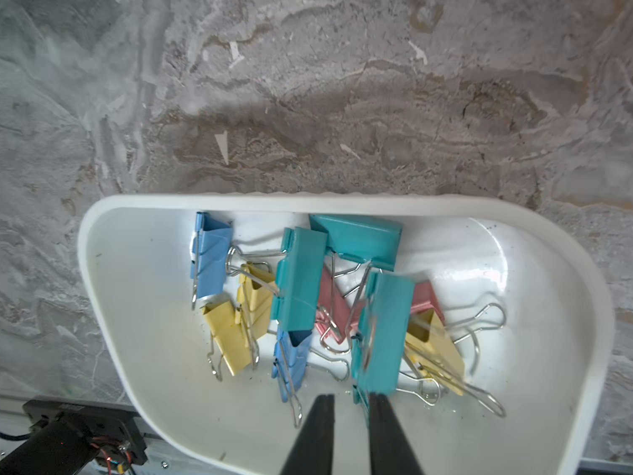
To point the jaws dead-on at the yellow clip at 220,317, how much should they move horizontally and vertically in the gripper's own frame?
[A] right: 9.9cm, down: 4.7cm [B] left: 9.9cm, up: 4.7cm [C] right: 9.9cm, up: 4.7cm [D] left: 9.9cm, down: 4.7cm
D
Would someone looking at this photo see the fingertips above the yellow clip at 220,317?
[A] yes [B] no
B
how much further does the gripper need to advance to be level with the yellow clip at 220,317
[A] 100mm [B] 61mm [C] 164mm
A
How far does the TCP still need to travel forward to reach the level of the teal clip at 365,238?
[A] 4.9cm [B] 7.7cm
B
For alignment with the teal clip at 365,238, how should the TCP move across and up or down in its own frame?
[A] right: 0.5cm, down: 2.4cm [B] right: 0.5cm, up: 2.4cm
B
